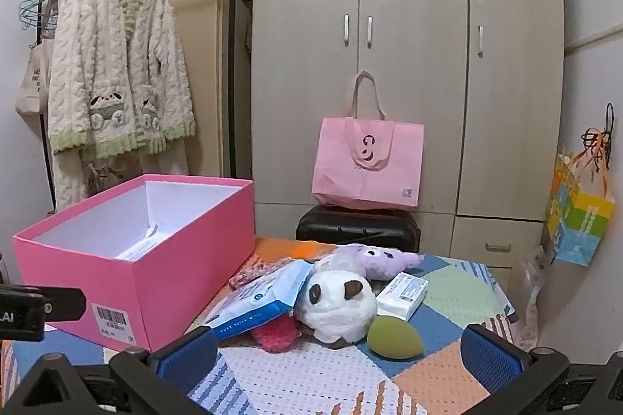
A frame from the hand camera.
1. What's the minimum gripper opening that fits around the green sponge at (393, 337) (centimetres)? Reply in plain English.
Side to side, the width of the green sponge at (393, 337) is about 3.7 cm.
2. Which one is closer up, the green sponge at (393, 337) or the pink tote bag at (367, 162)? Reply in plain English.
In this photo, of the green sponge at (393, 337) and the pink tote bag at (367, 162), the one closer to the camera is the green sponge.
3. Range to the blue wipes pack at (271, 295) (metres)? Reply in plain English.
The distance from the camera to the blue wipes pack at (271, 295) is 0.328 m.
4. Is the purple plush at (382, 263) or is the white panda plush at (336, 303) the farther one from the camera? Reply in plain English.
Measured from the camera, the farther of the purple plush at (382, 263) and the white panda plush at (336, 303) is the purple plush.
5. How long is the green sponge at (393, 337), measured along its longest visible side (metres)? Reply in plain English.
At its longest, the green sponge at (393, 337) measures roughly 0.054 m.
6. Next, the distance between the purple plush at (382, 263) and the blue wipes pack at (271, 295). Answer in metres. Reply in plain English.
The real-world distance between the purple plush at (382, 263) and the blue wipes pack at (271, 295) is approximately 0.184 m.
